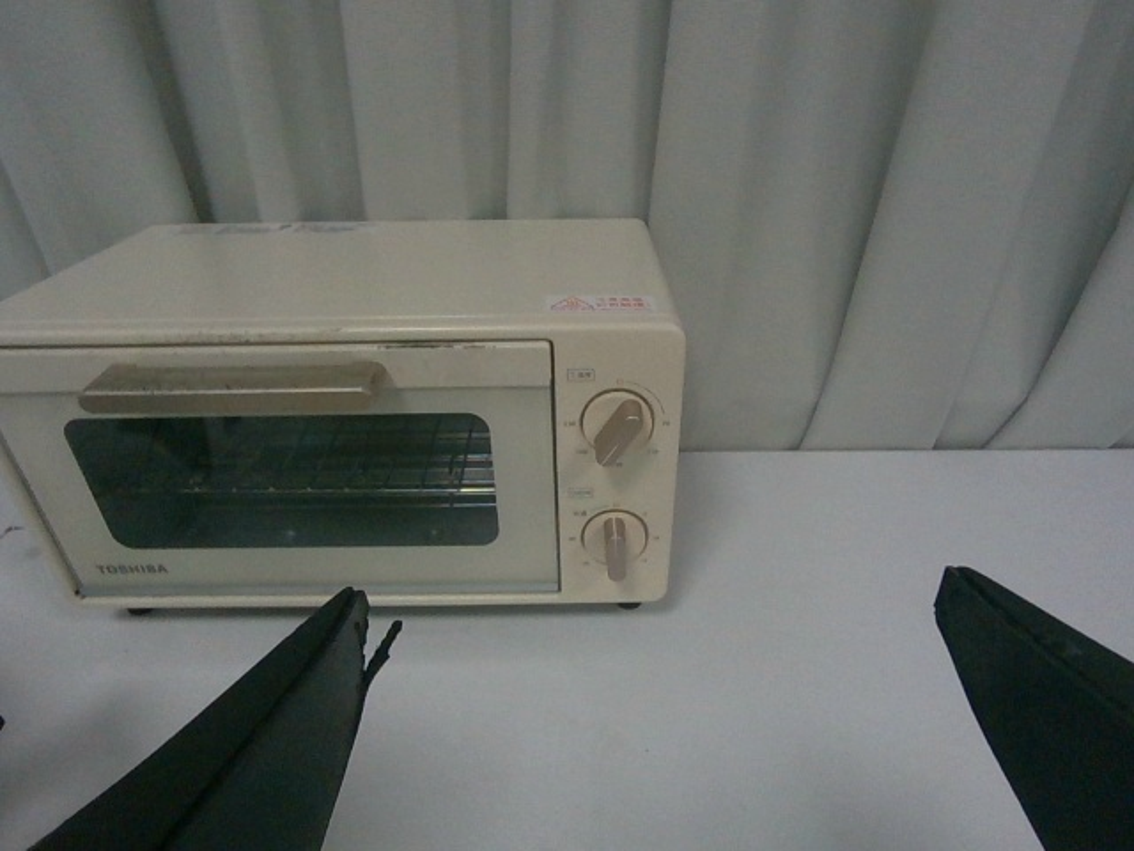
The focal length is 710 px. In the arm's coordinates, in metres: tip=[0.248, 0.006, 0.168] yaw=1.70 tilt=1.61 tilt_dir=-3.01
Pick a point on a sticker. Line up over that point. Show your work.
Sticker: pixel (599, 305)
Going straight down, the gripper lands: below the picture
Gap right in the picture: about 0.006 m
Gap up in the picture: about 0.259 m
Picture right, in the arm's axes = (cos(yaw), sin(yaw)) = (cos(1.70), sin(1.70)) = (-0.129, 0.992)
Picture up, in the arm's axes = (-sin(yaw), cos(yaw)) = (-0.992, -0.129)
Move = gap right * picture right + gap up * picture up = 0.006 * (-0.129, 0.992) + 0.259 * (-0.992, -0.129) = (-0.258, -0.027) m
Goal = tip + move = (0.248, 0.006) + (-0.258, -0.027) = (-0.010, -0.021) m
Distance to move = sqrt((-0.258)^2 + (-0.027)^2) = 0.259 m
Already lined up (within 0.02 m)? 0.259 >= 0.02, so no
